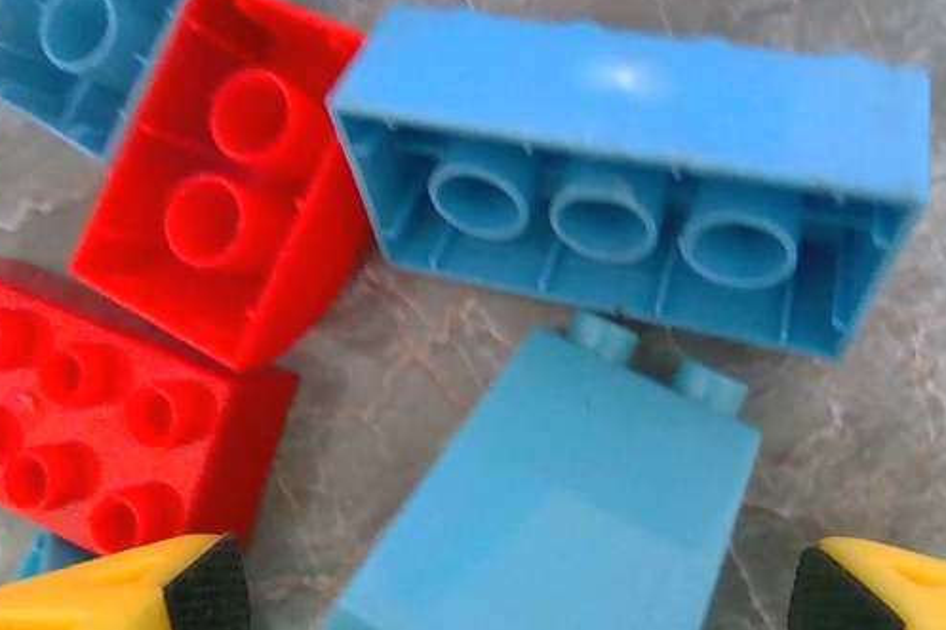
> Moving sideways, through which edge could the long blue brick at pixel (646, 183) leave the frame only after the longer trip: left or right?
A. right
B. left
B.
> Should someone behind the camera, looking the same way, grab the long blue brick at pixel (646, 183) with their right or left hand to avoid reaching across their body?
A. right
B. left
A.
> With y measured upward from the image's bottom edge, which of the long blue brick at pixel (646, 183) or the light blue brick at pixel (549, 573) comes first when sorting by y ascending?
A. the long blue brick
B. the light blue brick
B.
